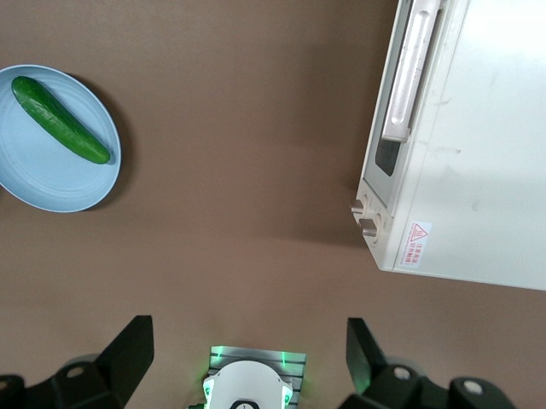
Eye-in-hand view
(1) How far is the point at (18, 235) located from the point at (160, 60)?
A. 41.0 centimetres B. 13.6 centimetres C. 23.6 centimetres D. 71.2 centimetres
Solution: A
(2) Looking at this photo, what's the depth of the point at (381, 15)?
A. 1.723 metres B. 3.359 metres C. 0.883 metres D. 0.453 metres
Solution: D
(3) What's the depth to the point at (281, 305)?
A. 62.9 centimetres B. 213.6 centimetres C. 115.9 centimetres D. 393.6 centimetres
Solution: A
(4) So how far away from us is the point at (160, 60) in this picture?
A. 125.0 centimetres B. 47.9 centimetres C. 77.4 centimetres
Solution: B
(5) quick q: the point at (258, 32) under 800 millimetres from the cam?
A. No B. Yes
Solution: B
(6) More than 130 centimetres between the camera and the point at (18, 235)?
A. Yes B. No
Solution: B
